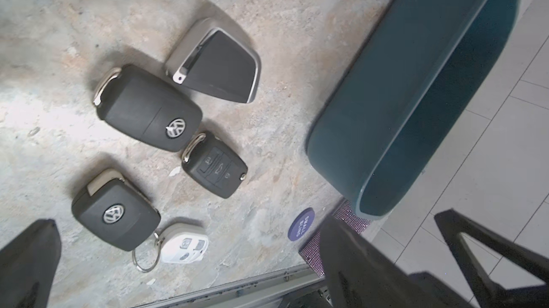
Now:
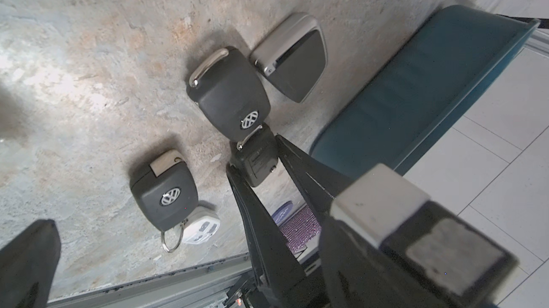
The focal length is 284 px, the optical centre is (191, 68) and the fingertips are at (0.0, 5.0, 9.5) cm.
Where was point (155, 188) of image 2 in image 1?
[91, 207]
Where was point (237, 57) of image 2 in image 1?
[131, 72]
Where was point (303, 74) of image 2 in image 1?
[227, 74]
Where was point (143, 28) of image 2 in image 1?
[27, 65]
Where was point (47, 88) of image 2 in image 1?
out of view
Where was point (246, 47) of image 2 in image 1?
[155, 61]
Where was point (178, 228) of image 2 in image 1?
[151, 247]
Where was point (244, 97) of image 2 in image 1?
[155, 107]
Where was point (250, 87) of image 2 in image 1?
[157, 96]
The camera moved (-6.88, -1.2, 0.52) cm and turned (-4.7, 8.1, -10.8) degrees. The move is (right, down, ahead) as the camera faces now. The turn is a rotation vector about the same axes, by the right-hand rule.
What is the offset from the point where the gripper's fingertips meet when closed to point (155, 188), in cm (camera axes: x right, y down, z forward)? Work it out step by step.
Match in image 1: (91, 207)
Lens distortion: small
Without the rotation = (91, 207) rotated by (4.7, -8.1, 10.8) degrees = (24, 162)
Parallax in x = 24 − 155 = -131 px
Pixels from centre = 24 − 191 = -167 px
Depth = (focal length × move right − pixels from centre × move ahead) ÷ parallax = (284 × (-6.88) − (-167) × 0.52) ÷ (-131) = (-1953.92 − (-86.84)) ÷ (-131) = -1867.08 ÷ (-131) = 14.3 cm
Right of the camera ≈ -1.8 cm
Down from the camera ≈ 5.6 cm
From the fingertips = (right, down, depth) − fingertips = (-1.8, 5.6, 14.3) − (0.0, 5.0, 9.5) = (-1.8, 0.6, 4.8) cm
Between the fingers? no
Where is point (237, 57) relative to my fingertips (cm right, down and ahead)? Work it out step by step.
Match in image 1: (131, 72)
Lens distortion: small
Without the rotation = (131, 72) rotated by (4.7, -8.1, 10.8) degrees = (90, 33)
Parallax in x = 90 − 237 = -147 px
Pixels from centre = 90 − 191 = -101 px
Depth = (focal length × move right − pixels from centre × move ahead) ÷ parallax = (284 × (-6.88) − (-101) × 0.52) ÷ (-147) = (-1953.92 − (-52.52)) ÷ (-147) = -1901.4 ÷ (-147) = 12.9 cm
Right of the camera = (x − centre x) × depth ÷ focal length = (237 − 191) × 12.9 ÷ 284 = 2.1 cm
Down from the camera = (y − centre y) × depth ÷ focal length = (57 − 68) × 12.9 ÷ 284 = -0.5 cm
From the fingertips = (right, down, depth) − fingertips = (2.1, -0.5, 12.9) − (0.0, 5.0, 9.5) = (2.1, -5.5, 3.4) cm
Between the fingers? no
